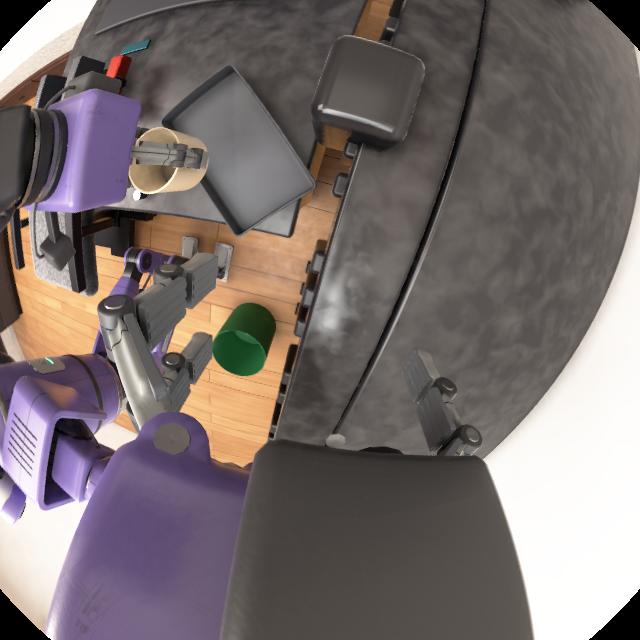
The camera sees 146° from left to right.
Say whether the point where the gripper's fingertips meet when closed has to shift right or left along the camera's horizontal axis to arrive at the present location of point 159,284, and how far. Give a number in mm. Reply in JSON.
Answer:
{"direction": "left", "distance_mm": 60}

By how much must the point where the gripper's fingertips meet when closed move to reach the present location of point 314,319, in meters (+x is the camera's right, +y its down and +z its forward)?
(-0.005, -0.012, 0.219)

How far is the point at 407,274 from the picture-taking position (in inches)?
13.26

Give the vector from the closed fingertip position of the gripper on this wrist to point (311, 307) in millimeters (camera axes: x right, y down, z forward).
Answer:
(-9, -29, 213)

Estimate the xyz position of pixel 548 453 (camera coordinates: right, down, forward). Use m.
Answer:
(0.562, 0.328, 0.373)

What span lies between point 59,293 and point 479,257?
2715 mm

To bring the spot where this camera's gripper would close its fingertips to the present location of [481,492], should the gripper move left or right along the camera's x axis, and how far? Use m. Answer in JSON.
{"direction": "right", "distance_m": 0.023}

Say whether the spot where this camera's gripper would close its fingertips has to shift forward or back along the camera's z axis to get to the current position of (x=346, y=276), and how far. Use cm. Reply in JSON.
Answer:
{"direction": "forward", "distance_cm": 18.5}

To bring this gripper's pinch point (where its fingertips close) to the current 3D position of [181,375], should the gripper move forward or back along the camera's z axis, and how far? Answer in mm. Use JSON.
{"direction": "back", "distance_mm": 36}

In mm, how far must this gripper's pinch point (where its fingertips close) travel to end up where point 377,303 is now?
223

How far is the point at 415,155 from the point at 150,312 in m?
0.325

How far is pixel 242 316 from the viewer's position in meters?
1.213

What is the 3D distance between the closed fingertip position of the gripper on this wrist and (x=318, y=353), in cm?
25.2

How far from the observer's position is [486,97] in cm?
18.8

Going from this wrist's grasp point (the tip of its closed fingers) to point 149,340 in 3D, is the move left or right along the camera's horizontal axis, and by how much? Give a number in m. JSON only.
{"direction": "left", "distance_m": 0.060}

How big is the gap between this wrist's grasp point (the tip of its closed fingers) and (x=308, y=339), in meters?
0.237

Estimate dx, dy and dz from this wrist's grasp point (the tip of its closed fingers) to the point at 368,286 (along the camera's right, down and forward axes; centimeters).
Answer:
(7.1, -5.7, 19.1)

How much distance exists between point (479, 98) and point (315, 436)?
676 mm

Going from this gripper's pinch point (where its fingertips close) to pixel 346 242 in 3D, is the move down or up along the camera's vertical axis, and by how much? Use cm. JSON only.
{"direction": "up", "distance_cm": 11.1}

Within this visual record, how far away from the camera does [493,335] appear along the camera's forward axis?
36.7 centimetres
